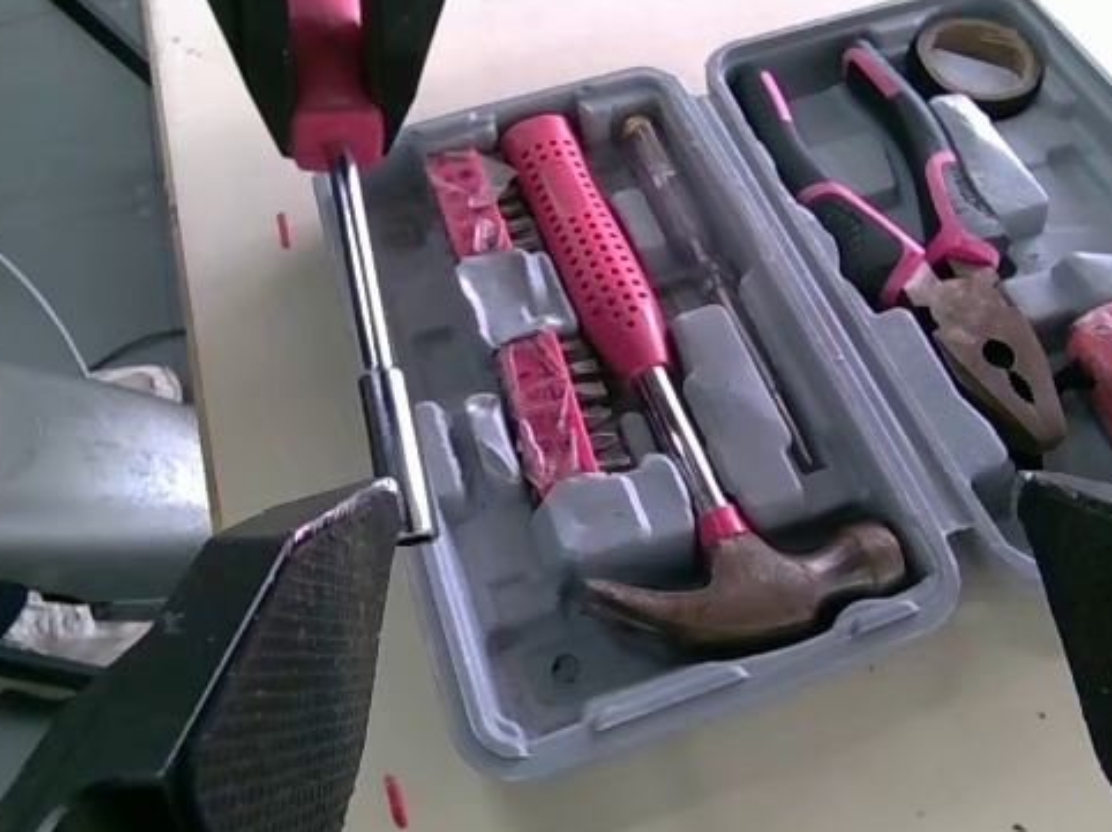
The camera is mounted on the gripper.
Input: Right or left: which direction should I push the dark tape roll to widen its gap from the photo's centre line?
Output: right
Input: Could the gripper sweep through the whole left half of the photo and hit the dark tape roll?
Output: no
